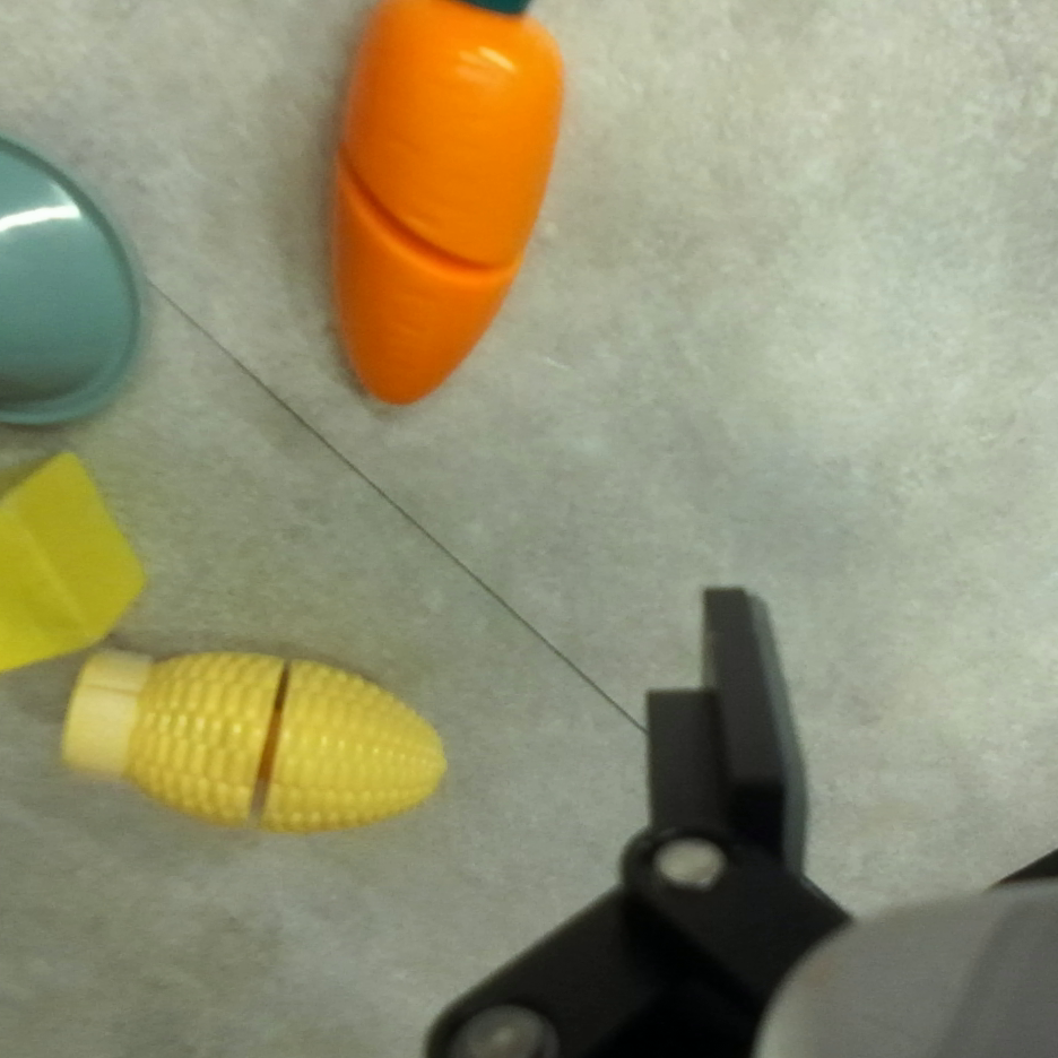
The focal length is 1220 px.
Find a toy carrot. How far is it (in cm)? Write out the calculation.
Pixel: (456, 94)
Edges: (337, 178), (539, 208)
Apparent size = sqrt((539 - 337)**2 + (208 - 178)**2) = 204 px
Actual size ~ 3.2 cm
Depth = focal length * actual size / apparent size = 1220 * 3.2 / 204 = 19.1 cm
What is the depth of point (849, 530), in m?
0.275
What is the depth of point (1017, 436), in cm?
26.7
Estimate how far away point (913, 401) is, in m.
0.259
